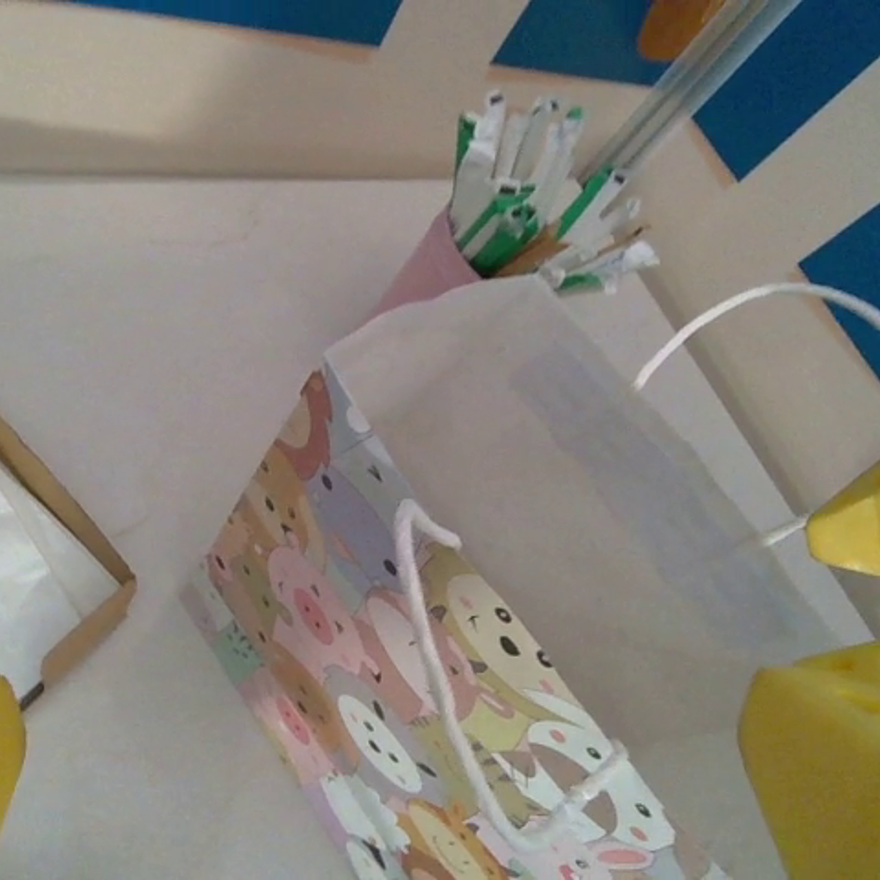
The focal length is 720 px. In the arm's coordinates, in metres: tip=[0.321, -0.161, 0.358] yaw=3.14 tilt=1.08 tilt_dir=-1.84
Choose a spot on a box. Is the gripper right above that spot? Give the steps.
Box: pixel (57, 532)
Going straight down, the gripper lands at: (82, 847)
Gap right in the image ~ -0.046 m
Gap up in the image ~ 0.153 m
Image right, in the arm's axes = (cos(yaw), sin(yaw)) = (cos(3.14), sin(3.14)) = (-1.000, 0.002)
Image up, in the arm's axes = (-sin(yaw), cos(yaw)) = (-0.002, -1.000)
Move = gap right * image right + gap up * image up = -0.046 * (-1.000, 0.002) + 0.153 * (-0.002, -1.000) = (0.046, -0.153) m
Target = tip + move = (0.321, -0.161) + (0.046, -0.153) = (0.367, -0.314) m
Distance to move = sqrt(0.046**2 + (-0.153)**2) = 0.160 m
Lined up (within 0.02 m)? 0.160 >= 0.02, so no
